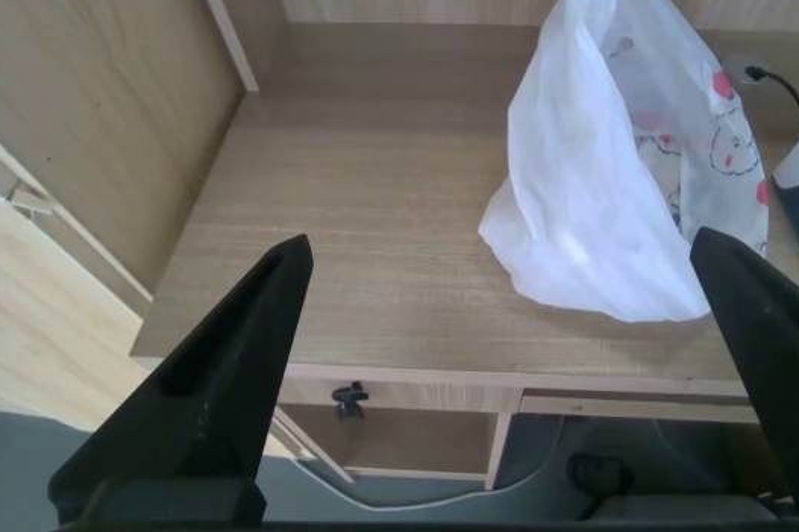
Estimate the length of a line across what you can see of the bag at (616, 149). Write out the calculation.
Physical span ≈ 21.6 cm
Endpoints: (508, 123), (764, 186)
Span in pixels = √((764 − 508)² + (186 − 123)²) = 264 px
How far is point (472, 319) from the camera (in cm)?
40.1
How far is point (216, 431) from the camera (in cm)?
7.9
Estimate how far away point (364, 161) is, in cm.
49.9
